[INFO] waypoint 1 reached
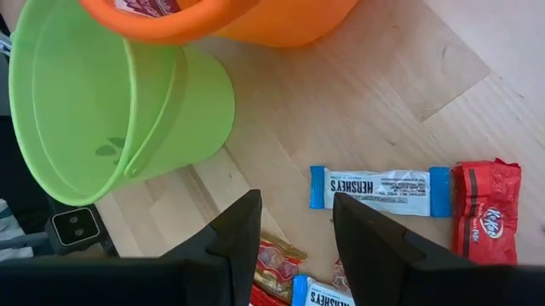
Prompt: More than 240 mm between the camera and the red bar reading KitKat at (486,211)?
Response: Nope

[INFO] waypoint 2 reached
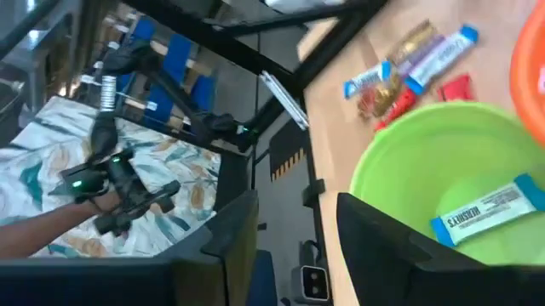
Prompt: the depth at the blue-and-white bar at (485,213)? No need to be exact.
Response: 247 mm

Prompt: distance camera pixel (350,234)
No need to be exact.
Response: 89 mm

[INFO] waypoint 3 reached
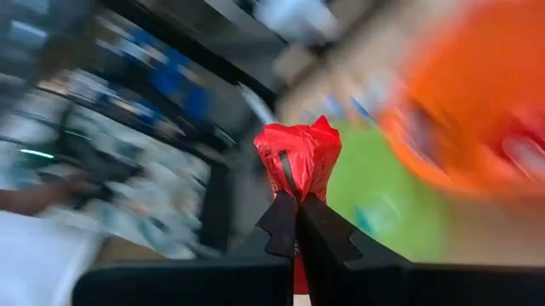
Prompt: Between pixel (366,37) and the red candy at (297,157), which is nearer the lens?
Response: The red candy at (297,157)

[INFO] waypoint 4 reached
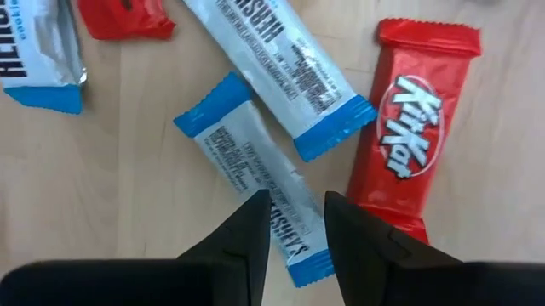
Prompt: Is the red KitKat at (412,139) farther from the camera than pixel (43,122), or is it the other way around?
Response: Pixel (43,122)

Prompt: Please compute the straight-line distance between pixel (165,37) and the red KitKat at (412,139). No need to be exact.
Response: 105 mm

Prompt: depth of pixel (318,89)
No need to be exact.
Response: 103 mm

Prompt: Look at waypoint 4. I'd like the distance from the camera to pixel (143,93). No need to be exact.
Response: 120 mm

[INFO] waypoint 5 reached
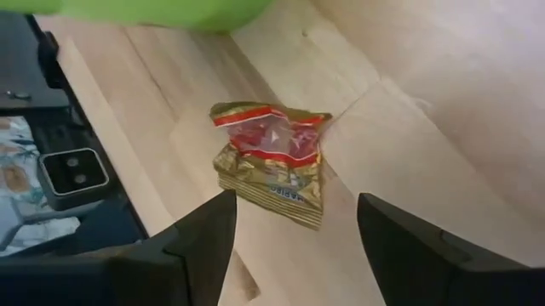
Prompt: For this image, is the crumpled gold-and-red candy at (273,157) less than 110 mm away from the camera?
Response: Nope

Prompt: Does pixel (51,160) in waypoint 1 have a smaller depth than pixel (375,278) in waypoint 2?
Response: Nope

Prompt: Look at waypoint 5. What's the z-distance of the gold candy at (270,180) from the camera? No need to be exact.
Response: 156 mm

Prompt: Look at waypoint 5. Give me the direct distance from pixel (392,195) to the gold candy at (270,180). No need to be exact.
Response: 64 mm

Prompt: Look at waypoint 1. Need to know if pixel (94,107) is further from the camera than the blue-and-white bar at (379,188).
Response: Yep

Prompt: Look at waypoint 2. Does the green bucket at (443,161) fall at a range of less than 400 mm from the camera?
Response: Yep

